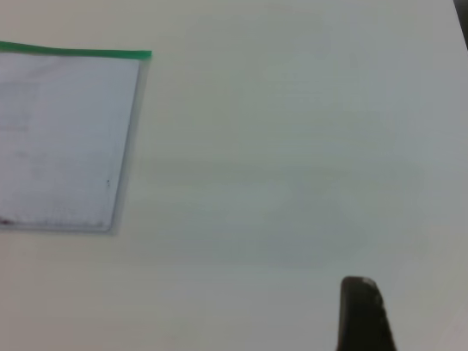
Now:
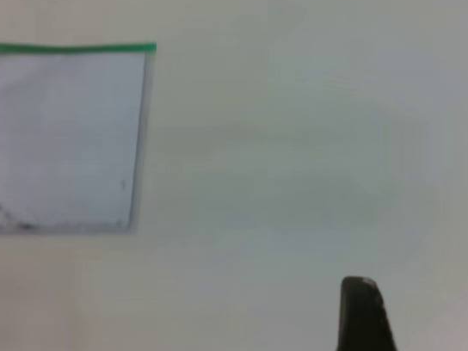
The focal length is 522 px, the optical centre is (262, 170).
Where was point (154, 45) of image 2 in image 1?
[149, 52]
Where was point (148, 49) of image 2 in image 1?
[143, 55]
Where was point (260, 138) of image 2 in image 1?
[249, 149]
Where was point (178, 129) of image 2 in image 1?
[168, 135]
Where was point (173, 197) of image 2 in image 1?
[158, 201]
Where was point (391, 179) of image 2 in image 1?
[378, 196]
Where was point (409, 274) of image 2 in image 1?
[392, 291]
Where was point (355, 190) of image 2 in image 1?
[342, 205]
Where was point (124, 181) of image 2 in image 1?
[109, 182]
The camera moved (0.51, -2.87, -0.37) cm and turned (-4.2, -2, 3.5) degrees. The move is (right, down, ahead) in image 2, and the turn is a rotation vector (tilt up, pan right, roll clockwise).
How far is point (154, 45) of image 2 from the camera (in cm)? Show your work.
Same point in image 1: (149, 52)
Lens distortion: small
With the camera's turn undone = (149, 52) rotated by (4.2, 2, -3.5) degrees = (158, 19)
Shift in y = 19 - 45 = -26 px
Pixels from centre = 19 - 170 = -151 px
Depth = (focal length * move down - pixels from centre * move ahead) / shift = (522 * (-2.87) - (-151) * (-0.37)) / (-26) = (-1498.14 - 55.87) / (-26) = -1554.01 / (-26) = 59.8 cm
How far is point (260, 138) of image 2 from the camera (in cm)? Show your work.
Same point in image 1: (249, 149)
Lens distortion: small
With the camera's turn undone = (249, 149) rotated by (4.2, 2, -3.5) degrees = (265, 111)
Shift in y = 111 - 138 = -27 px
Pixels from centre = 111 - 170 = -59 px
Depth = (focal length * move down - pixels from centre * move ahead) / shift = (522 * (-2.87) - (-59) * (-0.37)) / (-27) = (-1498.14 - 21.83) / (-27) = -1519.97 / (-27) = 56.3 cm
